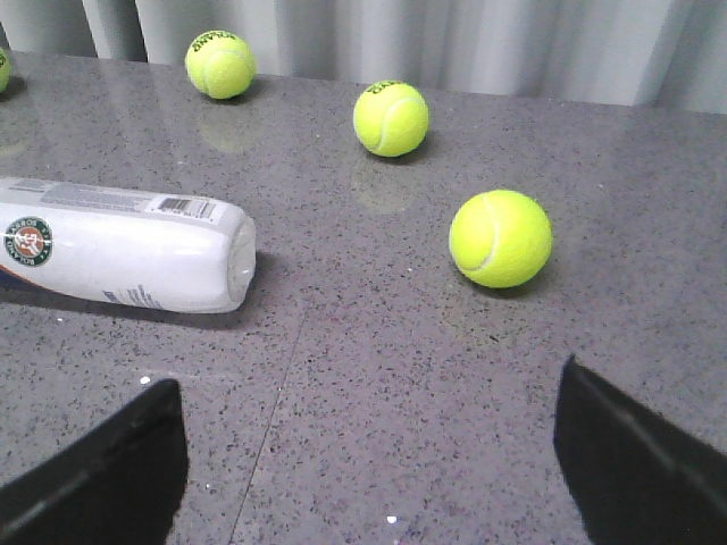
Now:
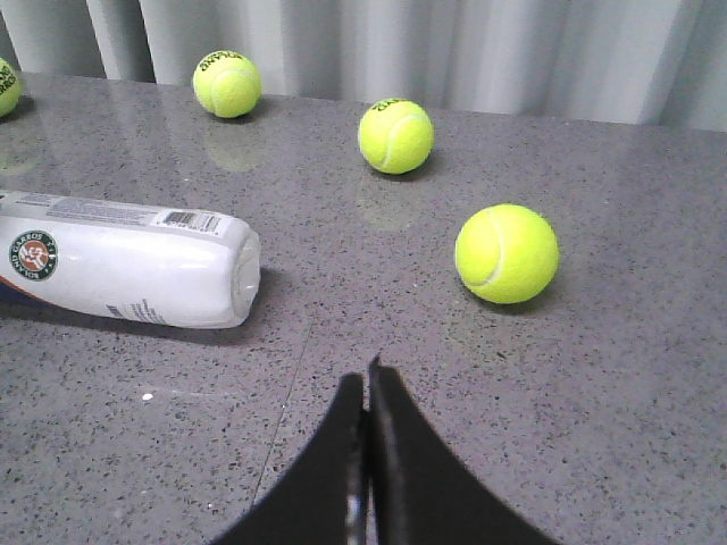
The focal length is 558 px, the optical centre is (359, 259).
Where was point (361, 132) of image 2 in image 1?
[356, 114]
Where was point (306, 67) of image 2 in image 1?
[300, 47]
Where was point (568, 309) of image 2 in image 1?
[561, 293]
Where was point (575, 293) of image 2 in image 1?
[568, 277]
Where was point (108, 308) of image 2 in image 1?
[104, 293]
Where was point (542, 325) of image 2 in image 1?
[535, 308]
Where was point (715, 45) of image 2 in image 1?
[712, 26]
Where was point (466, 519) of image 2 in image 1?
on the gripper
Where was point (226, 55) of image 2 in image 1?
[219, 35]
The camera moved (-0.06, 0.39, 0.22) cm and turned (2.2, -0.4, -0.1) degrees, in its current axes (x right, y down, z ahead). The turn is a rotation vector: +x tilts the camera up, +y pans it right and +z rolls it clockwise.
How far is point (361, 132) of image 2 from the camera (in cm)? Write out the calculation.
Same point in image 1: (356, 114)
Lens distortion: small
Without the rotation = (356, 114) rotated by (-2.2, 0.4, 0.1) degrees = (360, 137)
Disparity in y = 137 - 132 = 5 px, too small to triangulate
Depth by eye ~ 50.3 cm
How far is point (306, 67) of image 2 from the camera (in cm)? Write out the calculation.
Same point in image 1: (300, 47)
Lens distortion: small
Without the rotation = (300, 47) rotated by (-2.2, 0.4, 0.1) degrees = (305, 71)
Disparity in y = 71 - 67 = 4 px, too small to triangulate
Depth by eye ~ 64.0 cm
